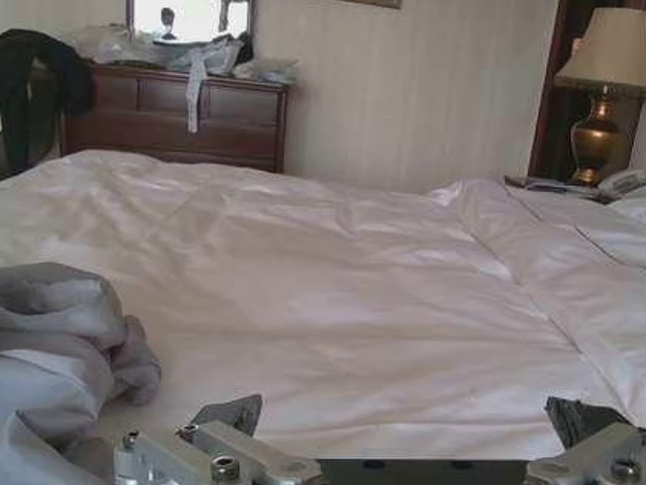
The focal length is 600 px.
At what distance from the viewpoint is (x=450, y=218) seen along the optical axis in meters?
1.541

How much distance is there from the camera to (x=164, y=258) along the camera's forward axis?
0.925 metres

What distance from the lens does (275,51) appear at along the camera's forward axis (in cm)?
367.9

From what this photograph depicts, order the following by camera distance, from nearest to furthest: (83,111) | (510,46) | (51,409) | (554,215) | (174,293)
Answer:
(51,409) → (174,293) → (554,215) → (83,111) → (510,46)

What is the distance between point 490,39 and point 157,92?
78.99 inches

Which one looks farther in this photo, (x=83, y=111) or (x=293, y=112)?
(x=293, y=112)

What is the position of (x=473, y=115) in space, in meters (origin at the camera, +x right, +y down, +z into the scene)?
(0.964, -0.809, 3.806)

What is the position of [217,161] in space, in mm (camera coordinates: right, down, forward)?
(-567, -434, 3338)

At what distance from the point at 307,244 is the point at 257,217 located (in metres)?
0.244

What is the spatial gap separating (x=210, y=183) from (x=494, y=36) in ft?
8.934

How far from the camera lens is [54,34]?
362.0cm

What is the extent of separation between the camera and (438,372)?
0.623m

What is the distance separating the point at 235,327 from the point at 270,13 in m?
3.256

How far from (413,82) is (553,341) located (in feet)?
10.527

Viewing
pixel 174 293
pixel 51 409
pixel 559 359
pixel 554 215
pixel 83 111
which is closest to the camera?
pixel 51 409

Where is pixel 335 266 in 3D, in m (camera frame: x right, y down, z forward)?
(0.021, 0.039, 0.963)

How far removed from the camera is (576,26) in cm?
355.1

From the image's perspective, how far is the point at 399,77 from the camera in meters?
3.736

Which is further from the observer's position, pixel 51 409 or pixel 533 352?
pixel 533 352

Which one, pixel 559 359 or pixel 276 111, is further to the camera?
pixel 276 111

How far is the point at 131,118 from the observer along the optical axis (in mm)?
3271

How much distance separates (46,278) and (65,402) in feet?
0.649

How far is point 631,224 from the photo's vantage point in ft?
4.722
